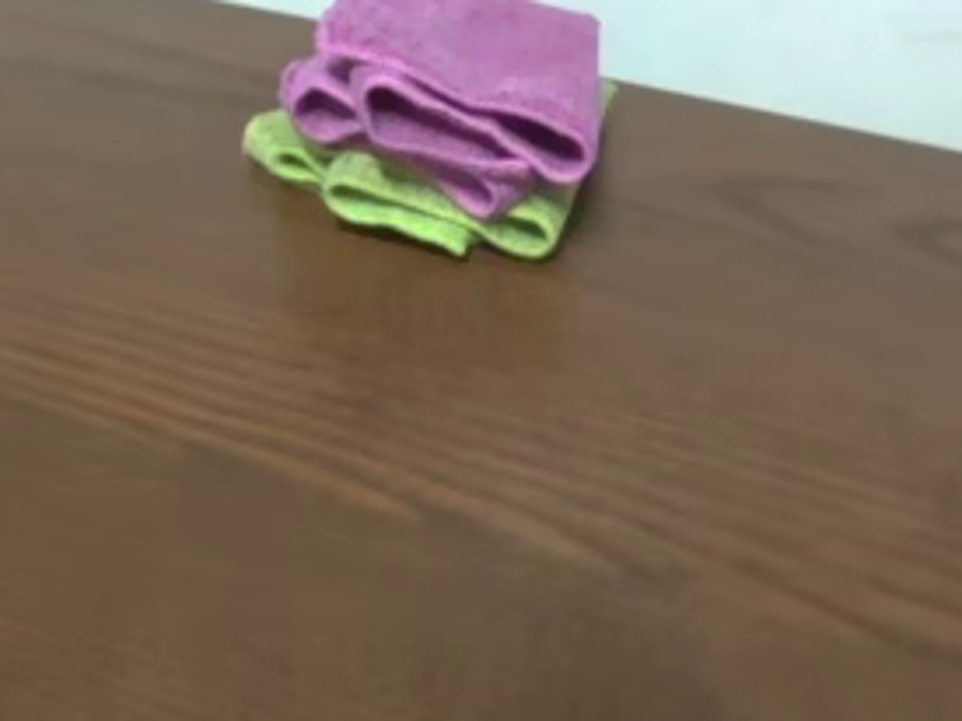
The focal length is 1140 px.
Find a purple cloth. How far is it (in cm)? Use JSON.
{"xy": [446, 78], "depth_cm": 42.6}
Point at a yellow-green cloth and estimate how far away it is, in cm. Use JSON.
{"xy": [376, 194], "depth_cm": 44.2}
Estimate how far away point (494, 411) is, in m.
0.382
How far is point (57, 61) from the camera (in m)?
0.566
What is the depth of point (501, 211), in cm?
44.1
